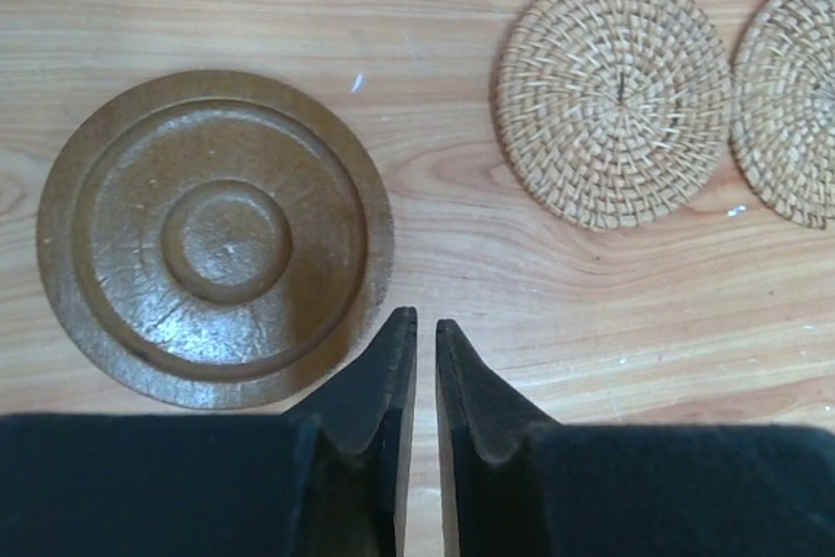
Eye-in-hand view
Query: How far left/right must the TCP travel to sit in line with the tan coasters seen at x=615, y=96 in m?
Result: 0.071 m to the right
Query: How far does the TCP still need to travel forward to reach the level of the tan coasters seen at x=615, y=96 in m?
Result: about 0.109 m
